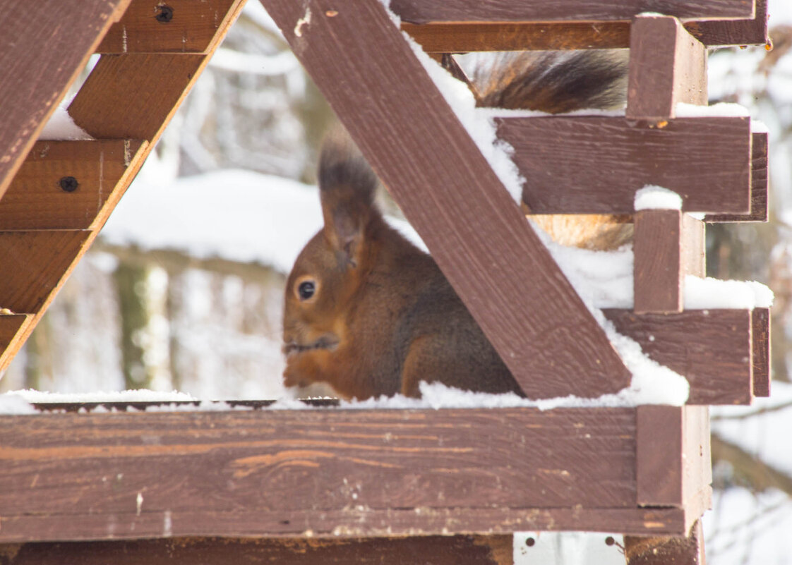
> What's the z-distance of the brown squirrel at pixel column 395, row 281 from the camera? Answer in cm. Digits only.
68.7
